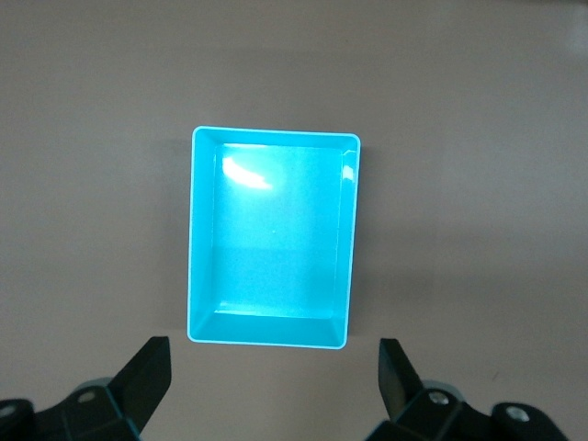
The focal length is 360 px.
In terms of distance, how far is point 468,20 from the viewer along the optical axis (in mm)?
590

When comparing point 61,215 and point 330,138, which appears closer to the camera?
point 330,138

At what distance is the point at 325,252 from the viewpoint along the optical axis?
626mm

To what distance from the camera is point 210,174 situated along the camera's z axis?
1.947 ft

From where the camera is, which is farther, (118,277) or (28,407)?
(118,277)

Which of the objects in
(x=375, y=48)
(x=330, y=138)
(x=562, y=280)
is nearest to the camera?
(x=330, y=138)

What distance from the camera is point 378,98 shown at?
601mm

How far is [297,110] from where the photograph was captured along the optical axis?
602 millimetres

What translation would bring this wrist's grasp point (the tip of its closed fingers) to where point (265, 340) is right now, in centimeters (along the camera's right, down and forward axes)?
(-3.9, 11.8, 39.0)

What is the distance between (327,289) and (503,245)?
0.322 meters

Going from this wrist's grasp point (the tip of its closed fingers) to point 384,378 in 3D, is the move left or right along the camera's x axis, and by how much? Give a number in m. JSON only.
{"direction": "right", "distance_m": 0.045}

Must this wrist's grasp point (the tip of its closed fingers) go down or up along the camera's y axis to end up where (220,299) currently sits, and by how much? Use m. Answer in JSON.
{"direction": "down", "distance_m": 0.072}

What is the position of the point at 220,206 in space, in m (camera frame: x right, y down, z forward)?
(-0.131, -0.031, 0.616)

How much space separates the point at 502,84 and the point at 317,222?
1.285ft

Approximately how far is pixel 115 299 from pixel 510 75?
2.584 ft

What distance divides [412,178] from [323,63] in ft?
0.805

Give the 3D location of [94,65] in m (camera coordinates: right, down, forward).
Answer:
(-0.341, -0.267, 0.594)

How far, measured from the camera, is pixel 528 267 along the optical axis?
629mm

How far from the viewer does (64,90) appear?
59.7cm

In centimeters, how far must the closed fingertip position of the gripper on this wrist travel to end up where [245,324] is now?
45.4

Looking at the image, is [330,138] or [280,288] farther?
[280,288]

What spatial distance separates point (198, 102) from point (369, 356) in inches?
21.15

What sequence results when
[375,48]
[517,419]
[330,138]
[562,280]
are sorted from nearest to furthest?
[517,419] < [330,138] < [375,48] < [562,280]

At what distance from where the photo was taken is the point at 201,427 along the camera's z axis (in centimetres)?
65.5

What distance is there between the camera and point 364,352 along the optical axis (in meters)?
0.643

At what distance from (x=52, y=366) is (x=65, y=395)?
60 millimetres

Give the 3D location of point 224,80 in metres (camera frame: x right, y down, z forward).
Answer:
(-0.122, -0.243, 0.597)
